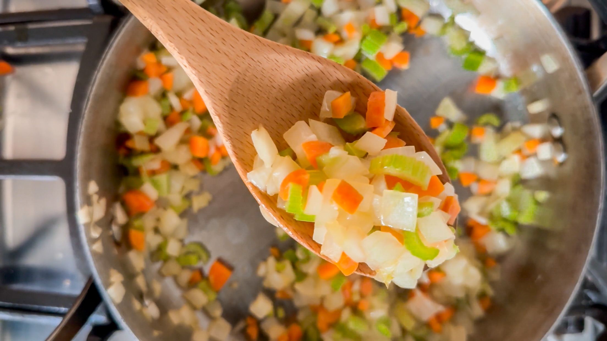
Measured from the camera, the farther of the green celery piece near column 402, row 168 and the spot at pixel column 518, row 66 is the spot at pixel column 518, row 66.
The real-world distance between the spot at pixel column 479, row 217 and the white onion piece near column 264, row 145 is approximately 10.4cm.
The diced carrot near column 375, row 109 and the spot at pixel column 470, row 243 are 8.5cm apart.
